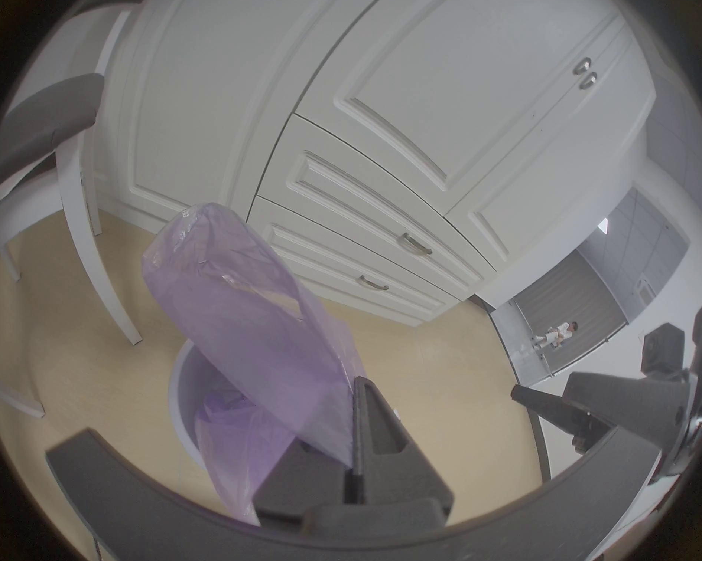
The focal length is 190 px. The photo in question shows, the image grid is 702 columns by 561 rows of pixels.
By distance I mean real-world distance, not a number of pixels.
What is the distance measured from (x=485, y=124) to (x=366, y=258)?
0.430 metres

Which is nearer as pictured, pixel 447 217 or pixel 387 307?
pixel 447 217

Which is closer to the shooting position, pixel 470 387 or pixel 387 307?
pixel 387 307

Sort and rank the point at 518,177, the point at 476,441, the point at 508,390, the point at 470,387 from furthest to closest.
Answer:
1. the point at 508,390
2. the point at 470,387
3. the point at 476,441
4. the point at 518,177

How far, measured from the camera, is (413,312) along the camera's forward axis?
2.528ft

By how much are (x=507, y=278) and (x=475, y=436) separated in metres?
1.462

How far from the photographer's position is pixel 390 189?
0.384 metres

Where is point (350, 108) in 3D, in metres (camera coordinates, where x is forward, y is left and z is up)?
(0.264, 0.002, 0.297)

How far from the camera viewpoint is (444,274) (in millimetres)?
598

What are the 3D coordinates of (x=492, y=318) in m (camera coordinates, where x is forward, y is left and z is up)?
(1.974, -1.702, -0.457)

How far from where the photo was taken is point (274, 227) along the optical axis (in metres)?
0.438

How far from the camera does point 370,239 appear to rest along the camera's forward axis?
0.481 metres

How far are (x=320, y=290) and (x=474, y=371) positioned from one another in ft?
3.570

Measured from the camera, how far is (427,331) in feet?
3.125

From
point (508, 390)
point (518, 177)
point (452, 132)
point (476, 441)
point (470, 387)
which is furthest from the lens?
point (508, 390)

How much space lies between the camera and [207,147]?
277 millimetres

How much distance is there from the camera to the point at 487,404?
2.865 ft

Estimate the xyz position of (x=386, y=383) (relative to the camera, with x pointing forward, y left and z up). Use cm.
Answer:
(59.8, -11.8, -34.7)

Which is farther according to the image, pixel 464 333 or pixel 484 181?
pixel 464 333

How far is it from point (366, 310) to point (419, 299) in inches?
8.09

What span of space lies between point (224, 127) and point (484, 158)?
1.741 ft

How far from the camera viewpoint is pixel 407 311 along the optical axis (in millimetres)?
759

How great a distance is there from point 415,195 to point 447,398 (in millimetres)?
833
